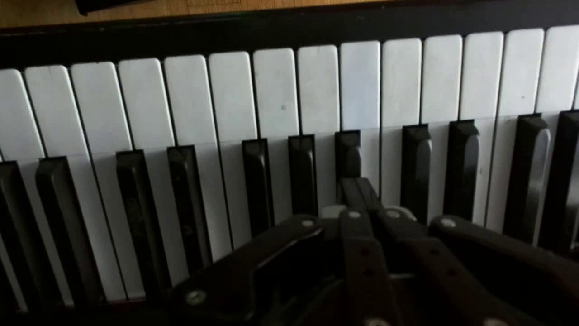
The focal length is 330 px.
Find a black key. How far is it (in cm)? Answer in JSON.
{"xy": [55, 184], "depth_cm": 17.9}
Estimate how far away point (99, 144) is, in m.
0.184
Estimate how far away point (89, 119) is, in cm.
18.0
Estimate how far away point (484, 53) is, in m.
0.186
